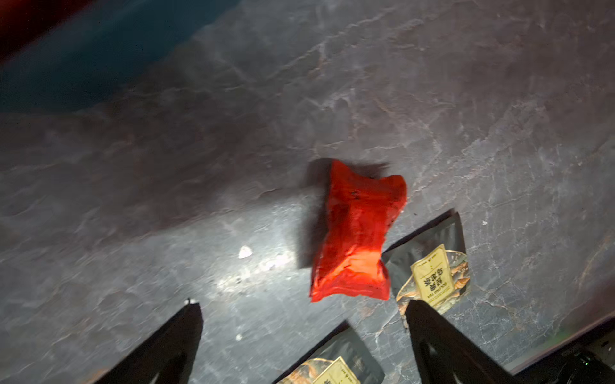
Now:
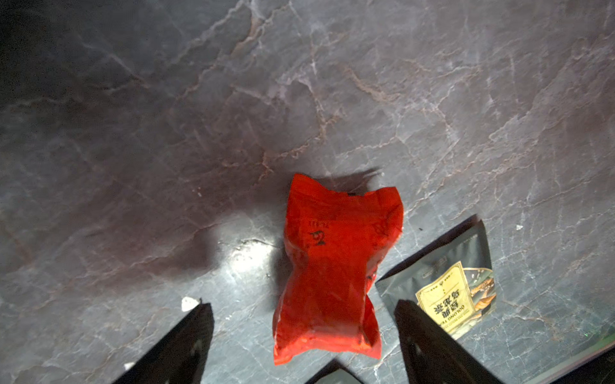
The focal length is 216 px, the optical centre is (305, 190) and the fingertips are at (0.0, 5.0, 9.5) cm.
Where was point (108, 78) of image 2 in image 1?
[228, 81]
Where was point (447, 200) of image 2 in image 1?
[434, 194]
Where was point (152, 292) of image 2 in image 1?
[222, 238]
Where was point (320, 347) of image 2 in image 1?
[346, 285]
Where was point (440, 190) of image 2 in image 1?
[429, 186]
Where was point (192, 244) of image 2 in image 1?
[257, 203]
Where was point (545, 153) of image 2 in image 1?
[499, 168]
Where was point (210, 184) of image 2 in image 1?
[277, 159]
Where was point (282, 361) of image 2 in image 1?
[317, 296]
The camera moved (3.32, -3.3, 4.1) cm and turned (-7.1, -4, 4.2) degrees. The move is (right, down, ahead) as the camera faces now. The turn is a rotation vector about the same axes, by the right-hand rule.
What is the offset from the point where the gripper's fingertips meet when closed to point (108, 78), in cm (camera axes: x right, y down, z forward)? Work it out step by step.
Match in image 1: (228, 81)
Lens distortion: small
With the camera's turn undone = (228, 81) rotated by (7.1, 4, -4.2) degrees = (231, 54)
Disparity in x = 231 - 108 = 123 px
Pixels from centre = 231 - 305 = -74 px
Depth = (focal length × move right - pixels from centre × move ahead) / disparity = (216 × 3.32 - (-74) × 4.1) / 123 = (717.12 - (-303.4)) / 123 = 1020.52 / 123 = 8.3 cm
Right of the camera ≈ -7.6 cm
Down from the camera ≈ -4.0 cm
Offset = (right, down, depth) - fingertips = (-7.6, -4.0, 8.3) - (0.0, 5.0, 9.5) = (-7.6, -9.0, -1.2) cm
Between the fingers? no
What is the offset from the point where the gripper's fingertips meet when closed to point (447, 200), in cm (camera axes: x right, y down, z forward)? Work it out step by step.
Match in image 1: (434, 194)
Lens distortion: small
With the camera's turn undone = (434, 194) rotated by (7.1, 4, -4.2) degrees = (456, 156)
Disparity in y = 156 - 200 = -44 px
Pixels from centre = 156 - 190 = -34 px
Depth = (focal length × move down - pixels from centre × move ahead) / disparity = (216 × (-3.3) - (-34) × 4.1) / (-44) = (-712.8 - (-139.4)) / (-44) = -573.4 / (-44) = 13.0 cm
Right of the camera = (x - centre x) × depth / focal length = (447 - 305) × 13.0 / 216 = 8.5 cm
Down from the camera = (y - centre y) × depth / focal length = (200 - 190) × 13.0 / 216 = 0.6 cm
Offset = (right, down, depth) - fingertips = (8.5, 0.6, 13.0) - (0.0, 5.0, 9.5) = (8.5, -4.4, 3.5) cm
Between the fingers? no
